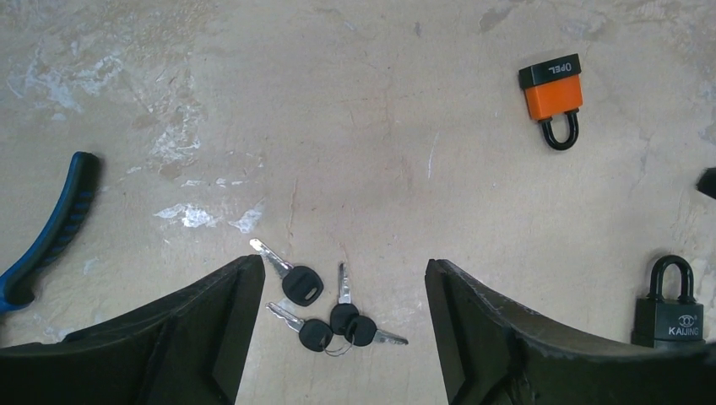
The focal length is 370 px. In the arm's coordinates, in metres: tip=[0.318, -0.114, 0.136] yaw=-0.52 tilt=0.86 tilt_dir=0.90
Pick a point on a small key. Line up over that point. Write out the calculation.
Small key: at (301, 284)
Where the gripper would land: (322, 238)
Offset right in the image ≈ -0.016 m
Offset up in the image ≈ -0.033 m
Image right, in the arm's axes = (cos(yaw), sin(yaw)) = (cos(-0.52), sin(-0.52)) = (0.868, -0.497)
Image up, in the arm's axes = (-sin(yaw), cos(yaw)) = (0.497, 0.868)
Move = offset right × image right + offset up × image up = -0.016 × (0.868, -0.497) + (-0.033) × (0.497, 0.868) = (-0.030, -0.021) m
Target = tip + move = (0.318, -0.114) + (-0.030, -0.021) = (0.288, -0.135) m
Length of the move = √((-0.030)² + (-0.021)²) = 0.037 m
Lined up already (within 0.02 m)? 0.037 ≥ 0.02, so no
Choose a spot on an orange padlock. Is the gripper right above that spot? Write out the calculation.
Orange padlock: at (550, 86)
Where the gripper would land: (322, 238)
Offset right in the image ≈ 0.174 m
Offset up in the image ≈ 0.118 m
Image right, in the arm's axes = (cos(yaw), sin(yaw)) = (cos(-0.52), sin(-0.52)) = (0.868, -0.497)
Image up, in the arm's axes = (-sin(yaw), cos(yaw)) = (0.497, 0.868)
Move = offset right × image right + offset up × image up = 0.174 × (0.868, -0.497) + 0.118 × (0.497, 0.868) = (0.210, 0.016) m
Target = tip + move = (0.318, -0.114) + (0.210, 0.016) = (0.528, -0.098) m
Length of the move = √(0.210² + 0.016²) = 0.211 m
Lined up (within 0.02 m)? 0.211 ≥ 0.02, so no
